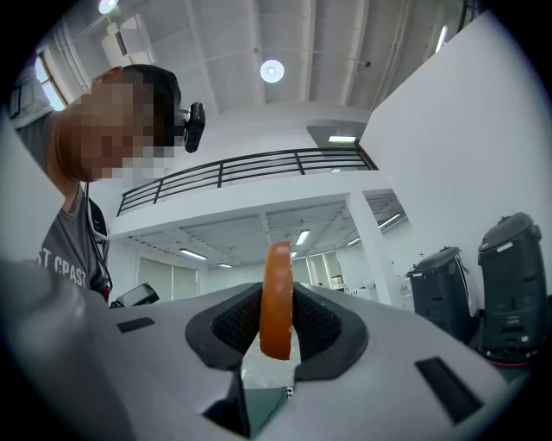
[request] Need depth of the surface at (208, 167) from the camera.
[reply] roughly 2.35 meters
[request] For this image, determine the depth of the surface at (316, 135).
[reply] roughly 4.42 meters
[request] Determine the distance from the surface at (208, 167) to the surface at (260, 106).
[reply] roughly 2.85 meters
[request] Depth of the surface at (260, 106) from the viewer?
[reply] roughly 3.33 meters
